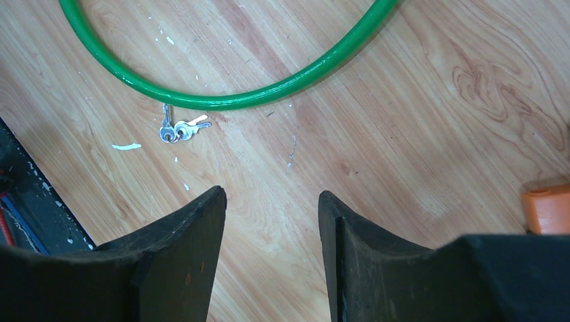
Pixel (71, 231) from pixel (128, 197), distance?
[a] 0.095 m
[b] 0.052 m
a
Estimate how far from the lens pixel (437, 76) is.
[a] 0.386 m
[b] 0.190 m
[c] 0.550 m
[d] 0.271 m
b
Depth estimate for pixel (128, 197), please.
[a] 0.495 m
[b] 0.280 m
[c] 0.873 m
b
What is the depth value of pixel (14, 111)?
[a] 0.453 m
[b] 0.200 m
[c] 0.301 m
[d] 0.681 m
c
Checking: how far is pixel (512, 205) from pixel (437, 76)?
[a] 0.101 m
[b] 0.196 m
a
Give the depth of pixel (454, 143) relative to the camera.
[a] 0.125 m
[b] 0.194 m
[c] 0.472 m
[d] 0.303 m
b
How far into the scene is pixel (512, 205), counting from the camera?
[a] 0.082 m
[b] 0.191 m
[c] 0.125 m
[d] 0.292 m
b
